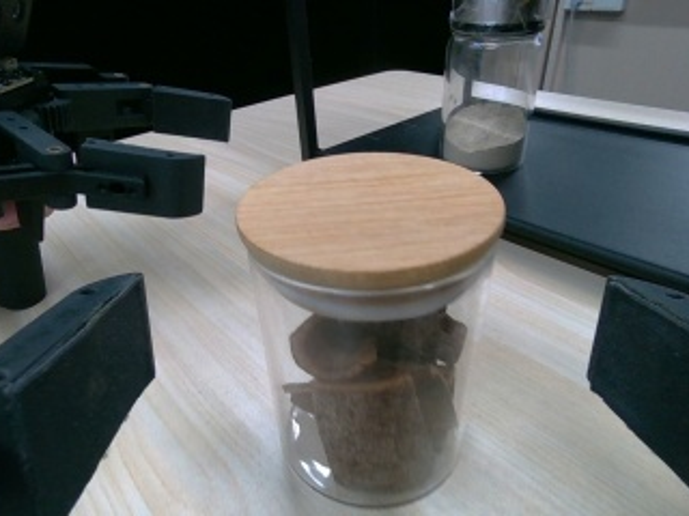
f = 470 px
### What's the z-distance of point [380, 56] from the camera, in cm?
118.1 centimeters

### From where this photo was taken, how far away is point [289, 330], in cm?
11.2 centimeters

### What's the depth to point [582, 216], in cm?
26.9 centimeters

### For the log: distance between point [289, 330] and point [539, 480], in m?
0.097 meters

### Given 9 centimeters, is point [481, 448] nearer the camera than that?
Nope

